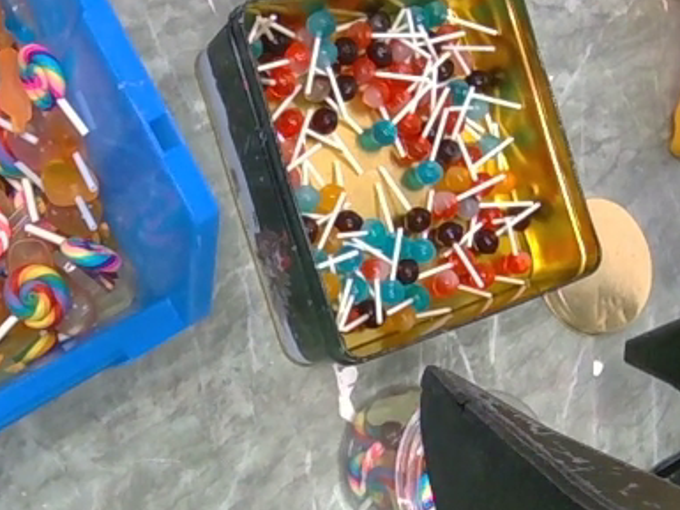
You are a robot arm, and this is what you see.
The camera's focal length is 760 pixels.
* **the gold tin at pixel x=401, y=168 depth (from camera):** 433 millimetres
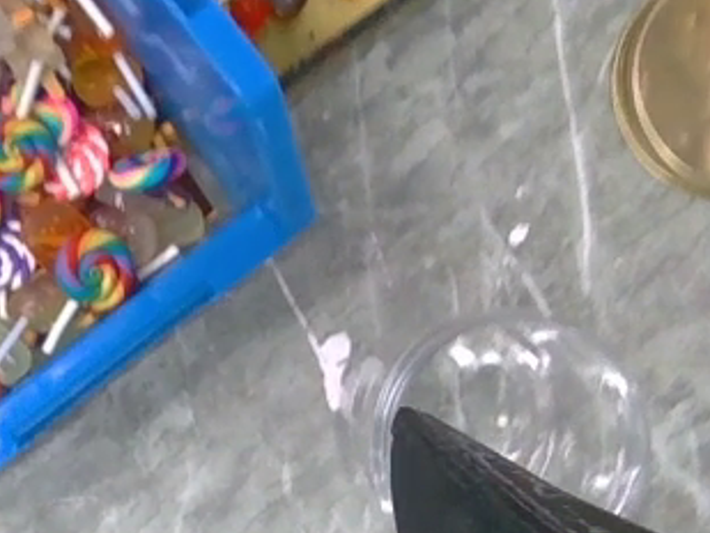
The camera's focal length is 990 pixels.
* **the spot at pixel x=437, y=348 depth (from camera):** 371 millimetres
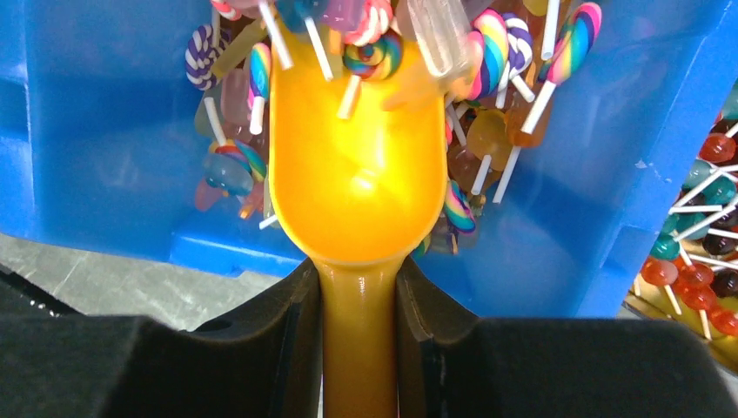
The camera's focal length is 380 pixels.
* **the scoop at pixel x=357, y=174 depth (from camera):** 130 millimetres
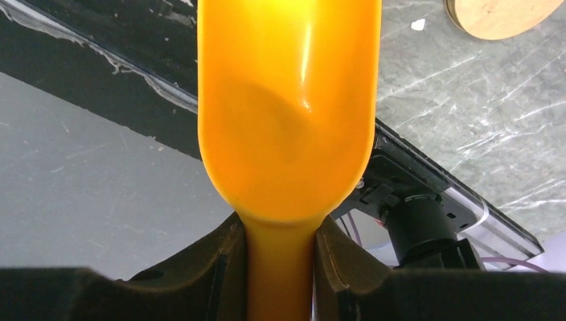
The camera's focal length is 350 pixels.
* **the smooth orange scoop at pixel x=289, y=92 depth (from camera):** 106 millimetres
